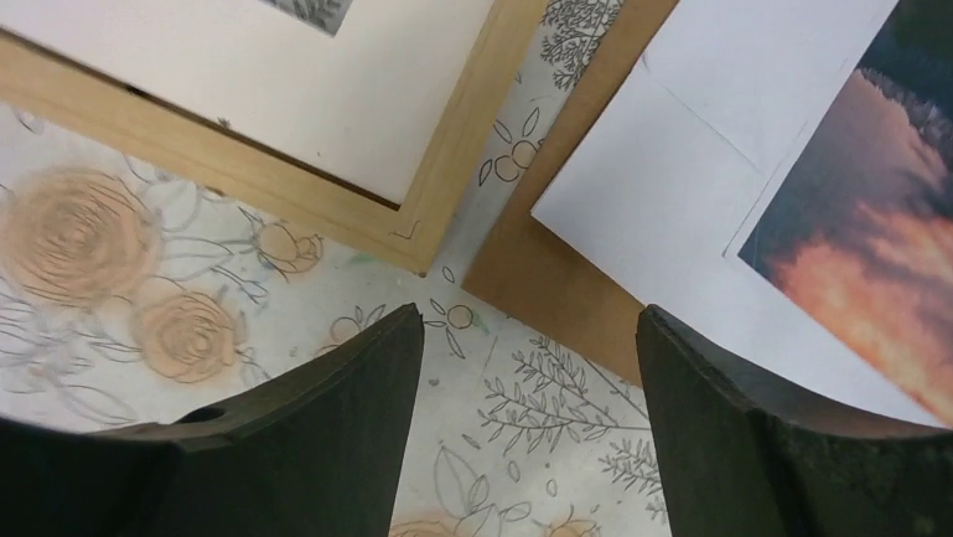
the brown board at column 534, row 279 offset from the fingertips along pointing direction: 3 centimetres
